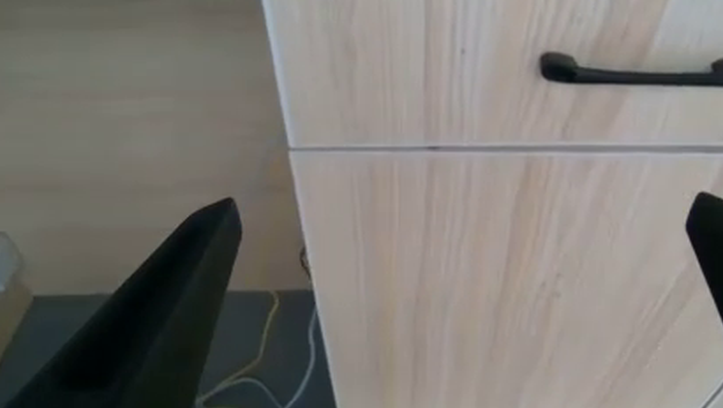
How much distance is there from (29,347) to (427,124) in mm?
1143

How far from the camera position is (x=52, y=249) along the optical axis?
1207 mm

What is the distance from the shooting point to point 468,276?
21.63 inches

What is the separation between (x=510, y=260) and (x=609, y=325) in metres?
0.169

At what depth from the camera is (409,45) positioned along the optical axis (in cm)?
36.0

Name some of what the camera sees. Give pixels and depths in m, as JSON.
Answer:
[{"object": "drawer fronts", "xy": [605, 274], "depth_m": 0.551}]

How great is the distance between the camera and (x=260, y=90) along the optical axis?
0.934 metres

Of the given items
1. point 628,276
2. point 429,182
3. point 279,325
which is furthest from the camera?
point 279,325

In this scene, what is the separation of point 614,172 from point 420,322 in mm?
252

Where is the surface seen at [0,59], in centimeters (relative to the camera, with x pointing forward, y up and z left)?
(90.8, 20.7, 51.5)

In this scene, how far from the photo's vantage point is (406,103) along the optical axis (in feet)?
1.297

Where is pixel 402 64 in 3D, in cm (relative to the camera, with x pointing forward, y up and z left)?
(37.1, 8.8, -2.8)

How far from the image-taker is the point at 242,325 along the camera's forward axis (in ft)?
4.030

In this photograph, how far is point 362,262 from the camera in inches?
20.93

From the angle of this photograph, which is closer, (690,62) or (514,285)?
(690,62)

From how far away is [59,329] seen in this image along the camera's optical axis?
1255 millimetres

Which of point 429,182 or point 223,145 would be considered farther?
point 223,145

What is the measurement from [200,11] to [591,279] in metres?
0.636
